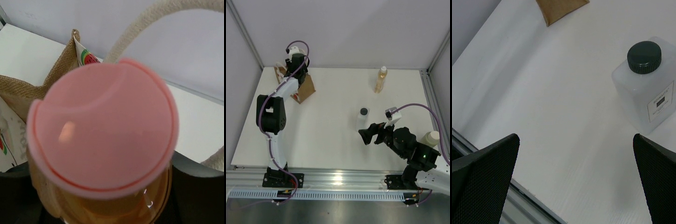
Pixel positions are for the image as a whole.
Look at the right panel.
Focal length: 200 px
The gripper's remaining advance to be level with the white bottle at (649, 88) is 3.2 in.
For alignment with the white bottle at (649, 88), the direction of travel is right.
